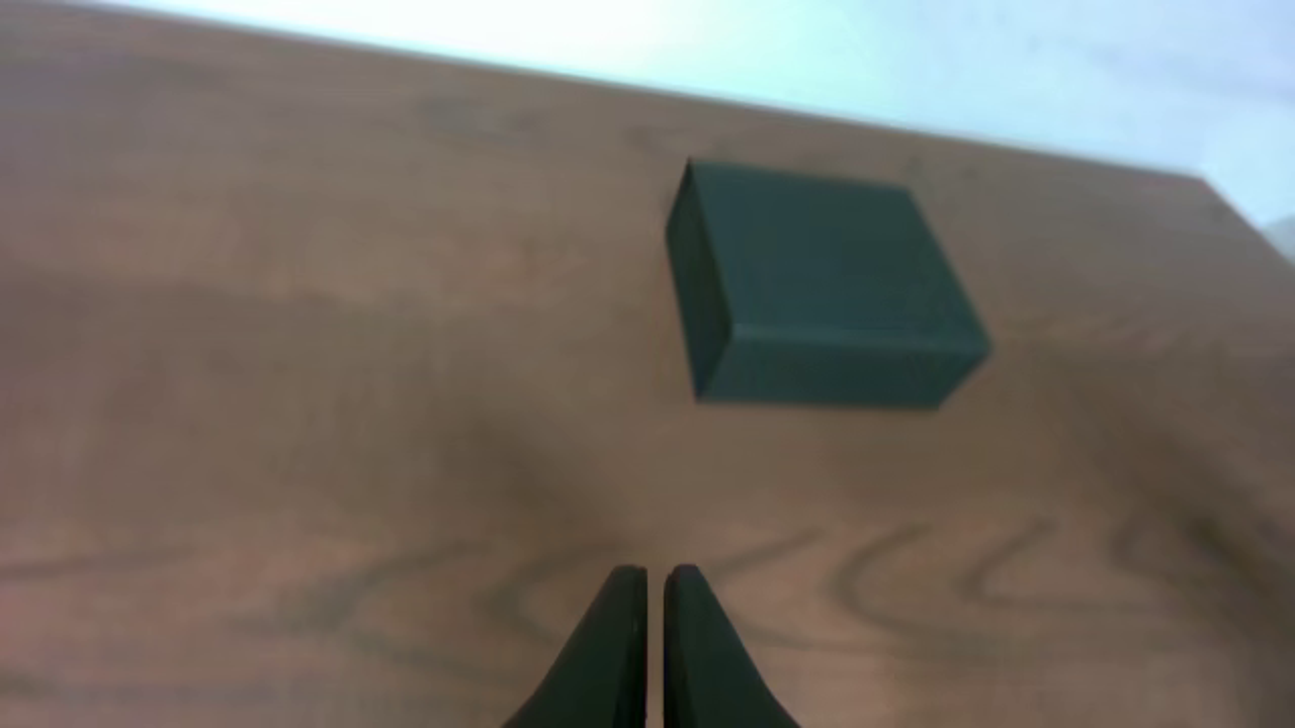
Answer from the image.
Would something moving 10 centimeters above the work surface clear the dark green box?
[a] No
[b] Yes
b
